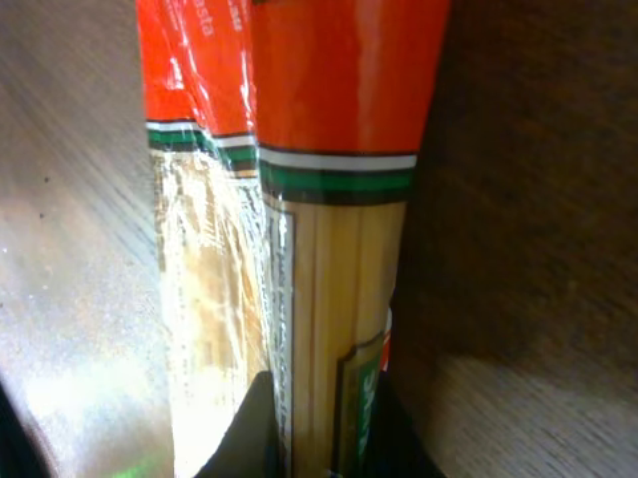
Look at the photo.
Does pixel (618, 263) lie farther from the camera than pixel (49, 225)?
No
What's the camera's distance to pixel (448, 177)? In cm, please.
Approx. 9 centimeters
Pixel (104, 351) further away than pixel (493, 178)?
Yes
